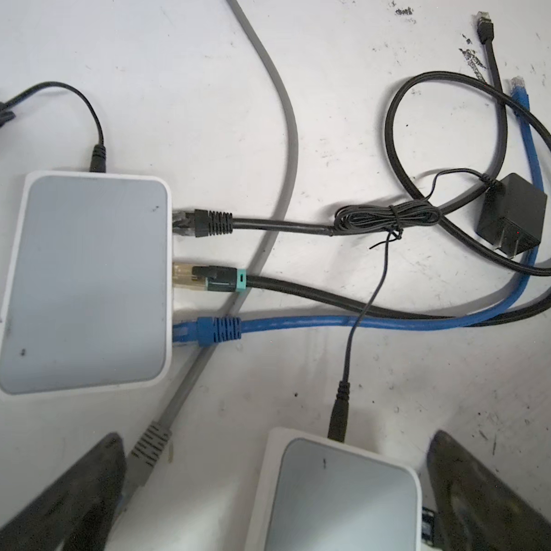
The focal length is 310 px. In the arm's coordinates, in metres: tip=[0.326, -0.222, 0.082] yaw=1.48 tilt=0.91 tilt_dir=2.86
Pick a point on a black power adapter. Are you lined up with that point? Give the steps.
Black power adapter: at (513, 211)
Spot straight below the gripper: (237, 435)
Offset right in the picture ≈ 0.201 m
Offset up in the picture ≈ 0.140 m
Picture right, in the arm's axes = (cos(yaw), sin(yaw)) = (cos(1.48), sin(1.48)) = (0.091, 0.996)
Picture up, in the arm's axes = (-sin(yaw), cos(yaw)) = (-0.996, 0.091)
Move = offset right · picture right + offset up · picture up = 0.201 · (0.091, 0.996) + 0.140 · (-0.996, 0.091) = (-0.121, 0.213) m
New position = tip + move = (0.326, -0.222) + (-0.121, 0.213) = (0.205, -0.009) m
Length of the move = √((-0.121)² + 0.213²) = 0.245 m
Lined up (within 0.02 m)? 0.245 ≥ 0.02, so no
